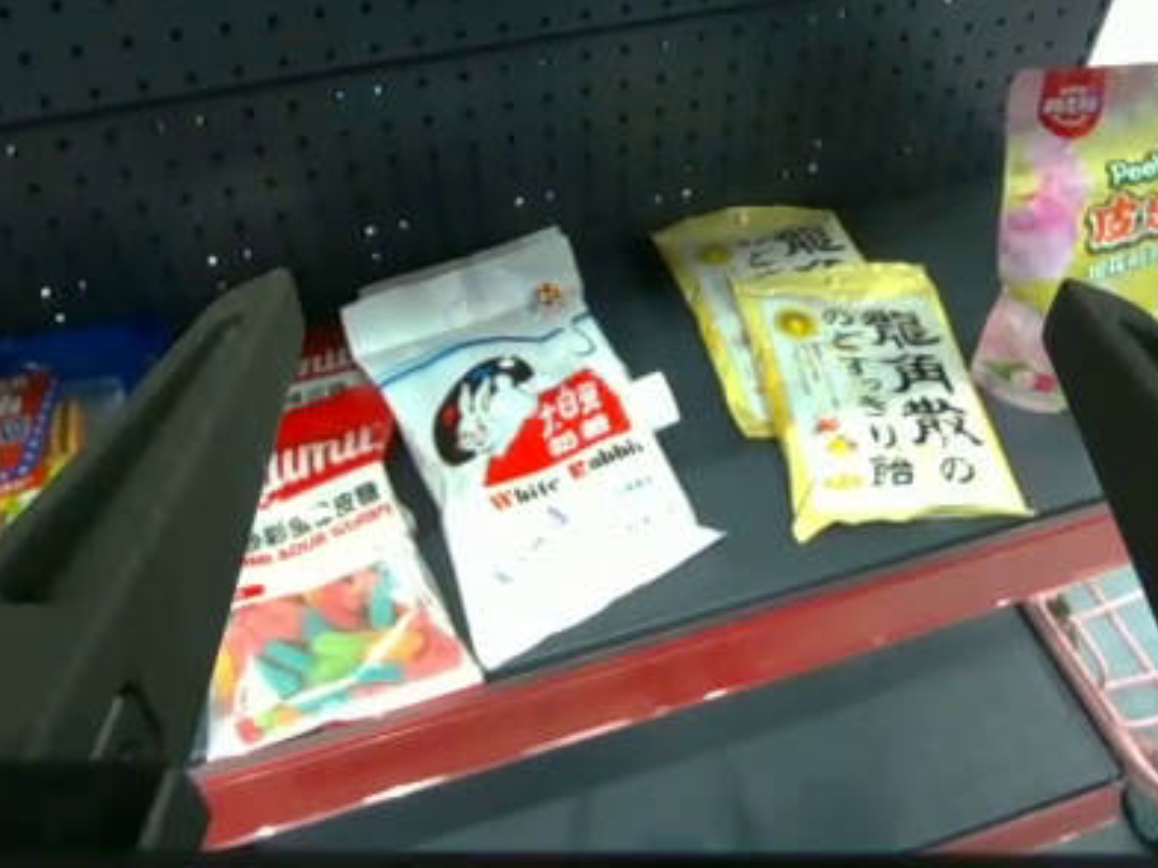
Question: Test: the white packet at [480, 346] width greater than 200 mm? True or false?
Answer: false

Question: Work out how long the white packet at [480, 346] is.
Answer: 215 mm

